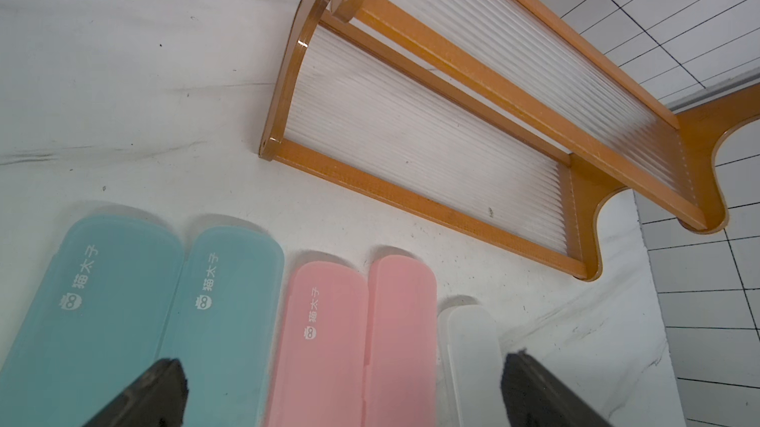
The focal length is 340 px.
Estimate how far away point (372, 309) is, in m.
0.314
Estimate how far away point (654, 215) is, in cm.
68.0
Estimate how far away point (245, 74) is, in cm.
33.2
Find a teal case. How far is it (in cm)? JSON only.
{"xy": [218, 336], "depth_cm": 24.1}
